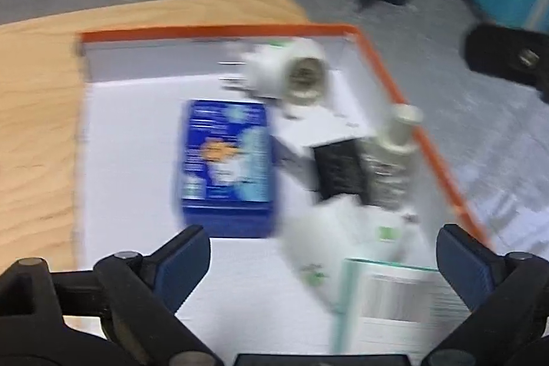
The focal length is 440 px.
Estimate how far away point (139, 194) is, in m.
0.266
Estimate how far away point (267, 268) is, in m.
0.252
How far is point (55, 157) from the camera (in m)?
0.269
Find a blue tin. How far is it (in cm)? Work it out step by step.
Position in the image: (226, 169)
Edge pixels: (179, 168), (273, 168)
Span in the image = 273 - 179 = 94 px
Real span ≈ 5.6 cm
Distance = focal length * real span / span in the image = 440 * 5.6 / 94 = 26.2 cm
